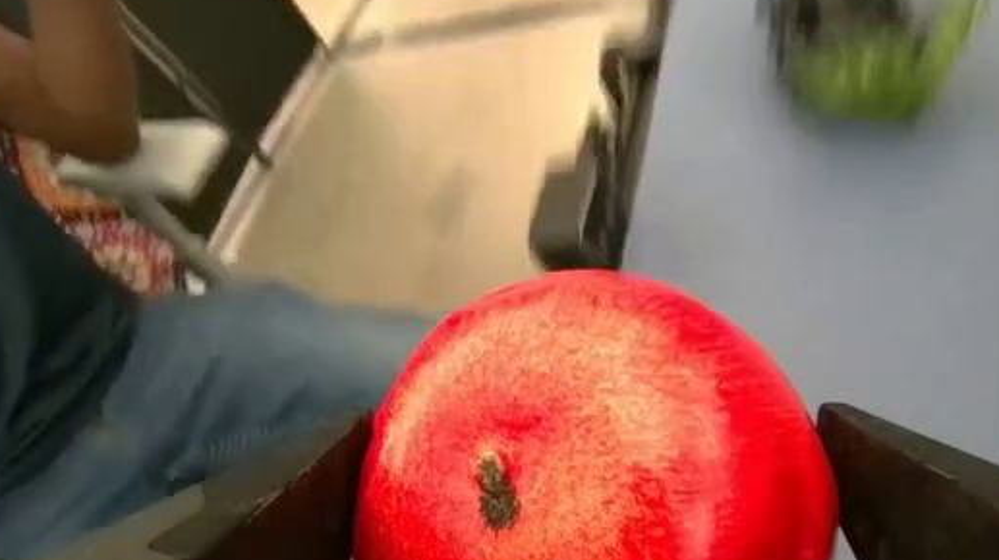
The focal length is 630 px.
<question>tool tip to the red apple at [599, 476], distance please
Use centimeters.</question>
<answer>3.2 cm</answer>
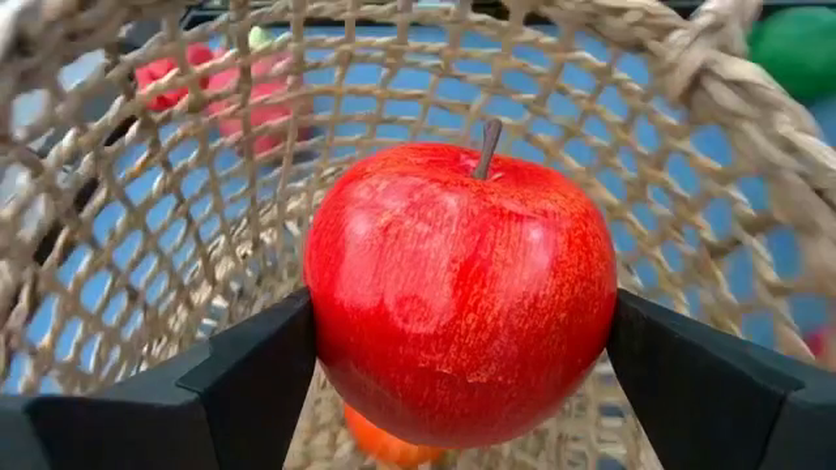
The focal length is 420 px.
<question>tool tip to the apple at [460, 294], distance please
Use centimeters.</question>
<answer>2.7 cm</answer>
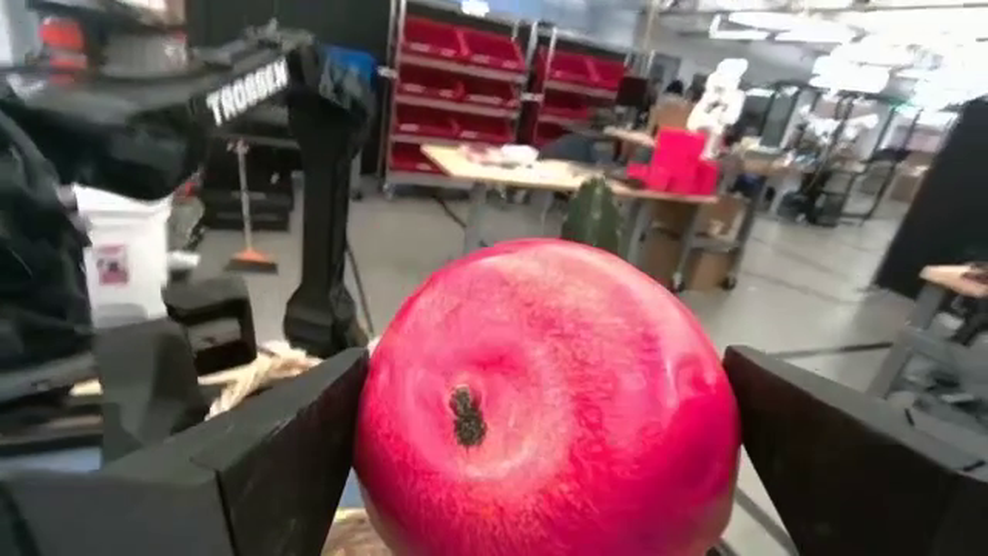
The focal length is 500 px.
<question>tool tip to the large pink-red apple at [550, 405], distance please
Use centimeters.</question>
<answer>2.7 cm</answer>
